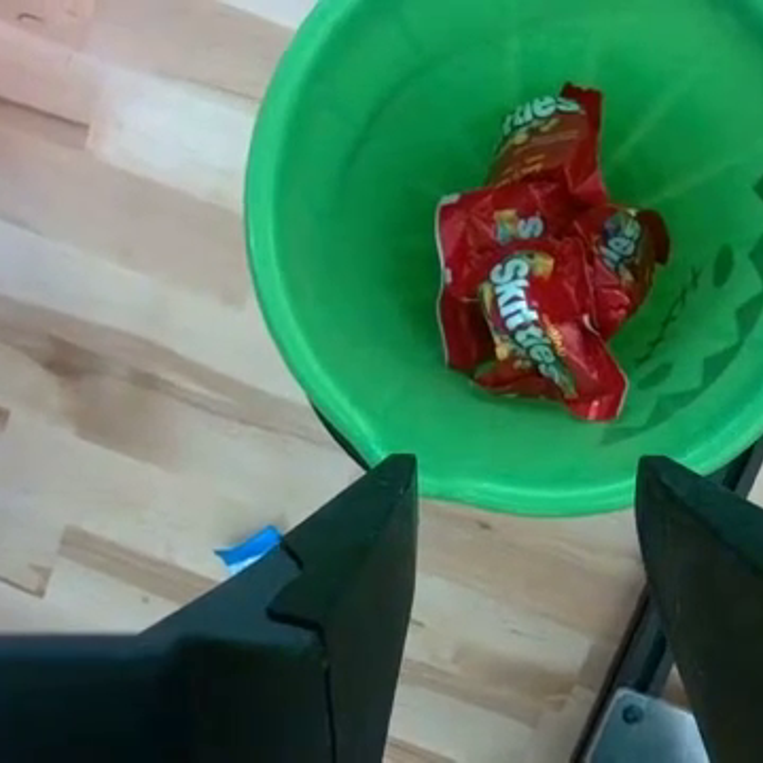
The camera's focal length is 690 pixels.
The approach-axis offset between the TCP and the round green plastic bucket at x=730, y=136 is 142 mm.
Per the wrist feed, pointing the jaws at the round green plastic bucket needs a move up.
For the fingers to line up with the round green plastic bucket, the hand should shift 71 mm to the right.
